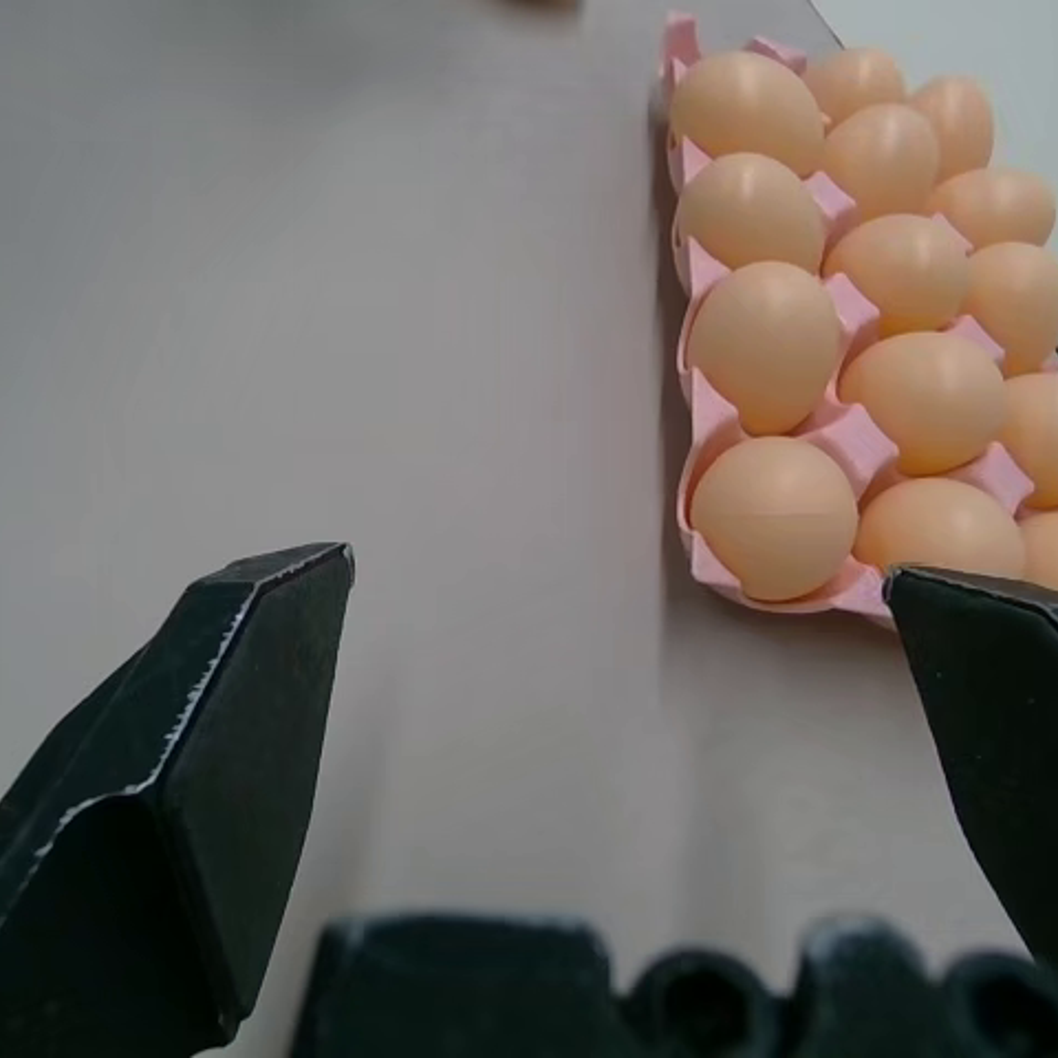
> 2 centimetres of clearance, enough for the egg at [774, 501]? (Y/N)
N.
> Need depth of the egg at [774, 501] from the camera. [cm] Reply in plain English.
That's 19.5 centimetres.
